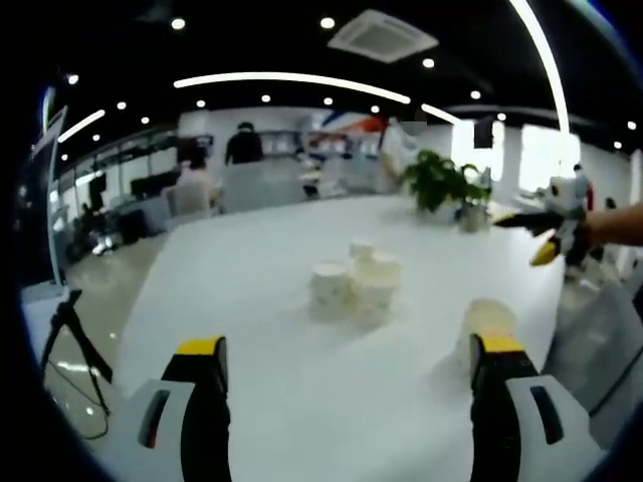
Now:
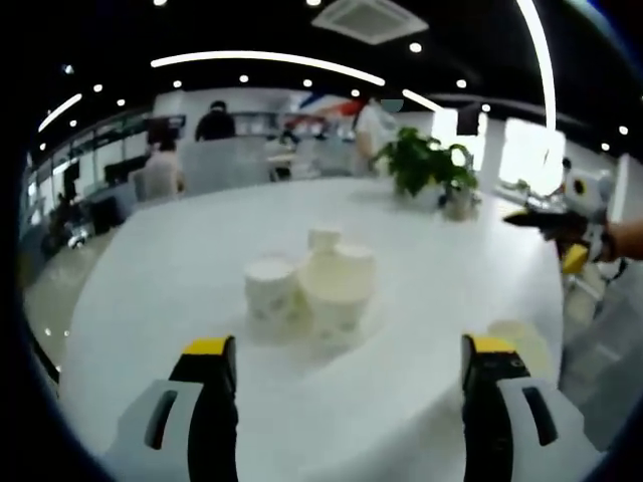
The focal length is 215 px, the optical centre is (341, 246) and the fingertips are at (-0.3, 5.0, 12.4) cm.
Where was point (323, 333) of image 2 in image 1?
[365, 311]
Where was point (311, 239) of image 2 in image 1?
[352, 250]
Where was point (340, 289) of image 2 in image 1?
[378, 280]
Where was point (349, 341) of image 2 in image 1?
[382, 318]
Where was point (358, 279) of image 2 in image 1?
[389, 274]
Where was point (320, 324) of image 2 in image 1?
[364, 304]
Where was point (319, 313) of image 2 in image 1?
[364, 296]
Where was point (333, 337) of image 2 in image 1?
[372, 313]
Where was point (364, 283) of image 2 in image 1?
[394, 277]
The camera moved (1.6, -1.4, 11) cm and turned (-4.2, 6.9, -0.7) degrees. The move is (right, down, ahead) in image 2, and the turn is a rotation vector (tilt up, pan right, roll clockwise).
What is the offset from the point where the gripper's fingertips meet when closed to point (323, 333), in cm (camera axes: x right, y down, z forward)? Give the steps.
Same point in image 1: (365, 311)
Lens distortion: too large to triangulate
Depth ≈ 20.3 cm
Right of the camera ≈ -1.9 cm
Down from the camera ≈ 8.7 cm
Offset = (right, down, depth) - fingertips = (-1.9, 8.7, 20.3) - (-0.3, 5.0, 12.4) = (-1.6, 3.7, 7.9) cm
If I closed now, would that point be between the fingertips? no
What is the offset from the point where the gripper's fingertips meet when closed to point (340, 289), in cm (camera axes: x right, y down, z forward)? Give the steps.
Same point in image 1: (378, 280)
Lens distortion: small
Corrected for the turn = (378, 280) rotated by (4.2, -6.9, 0.7) degrees = (351, 264)
Shift in y = 264 - 289 = -25 px
Pixels from centre = 264 - 246 = 18 px
Depth = (focal length * move down - pixels from centre * move ahead) / shift = (215 * (-1.4) - 18 * 11) / (-25) = (-301 - 198) / (-25) = -499 / (-25) = 20.0 cm
Right of the camera = (x - centre x) * depth / focal length = (340 - 341) * 20.0 / 215 = -0.1 cm
Down from the camera = (y - centre y) * depth / focal length = (289 - 246) * 20.0 / 215 = 4.0 cm
Offset = (right, down, depth) - fingertips = (-0.1, 4.0, 20.0) - (-0.3, 5.0, 12.4) = (0.2, -1.0, 7.6) cm
If I closed now, would that point be between the fingertips? no
